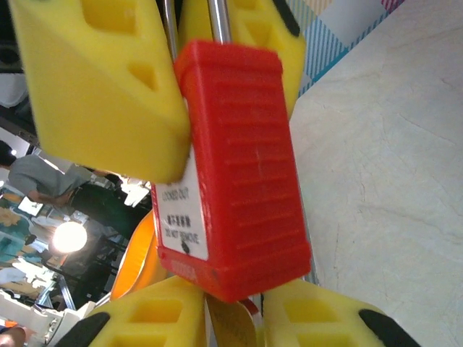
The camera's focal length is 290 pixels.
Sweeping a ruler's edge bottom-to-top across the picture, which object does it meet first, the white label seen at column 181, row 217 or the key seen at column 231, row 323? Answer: The key
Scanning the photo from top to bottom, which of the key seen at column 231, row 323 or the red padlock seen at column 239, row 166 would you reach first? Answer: The red padlock
